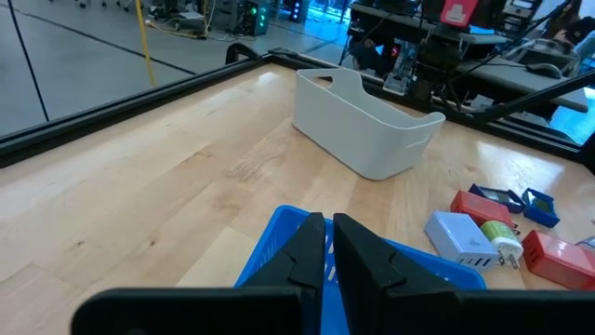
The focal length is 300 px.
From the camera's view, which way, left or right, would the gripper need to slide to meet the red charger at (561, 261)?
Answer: right
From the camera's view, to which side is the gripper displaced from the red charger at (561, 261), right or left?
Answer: left
